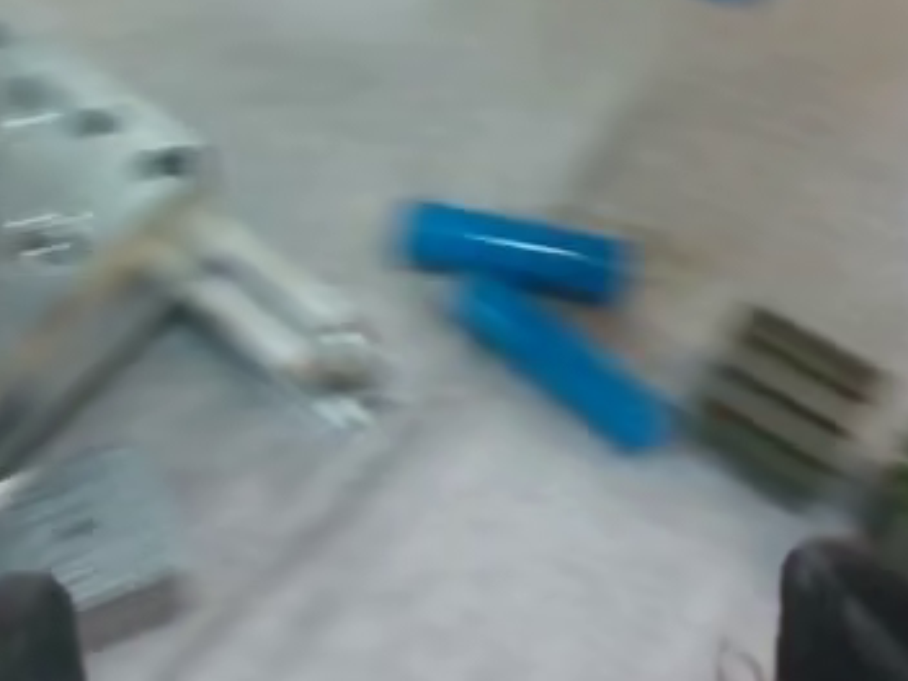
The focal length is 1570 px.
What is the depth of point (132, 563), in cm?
37.5
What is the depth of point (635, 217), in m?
0.469
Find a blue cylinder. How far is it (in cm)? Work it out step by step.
Location: (579, 375)
Edges: (462, 289), (665, 440)
Span in pixels = √((665 − 462)² + (440 − 289)²) = 253 px
True span ≈ 6.8 cm
Distance from the camera = focal length × true span / span in pixels = 1570 × 6.8 / 253 = 42.2 cm
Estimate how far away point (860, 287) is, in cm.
45.5
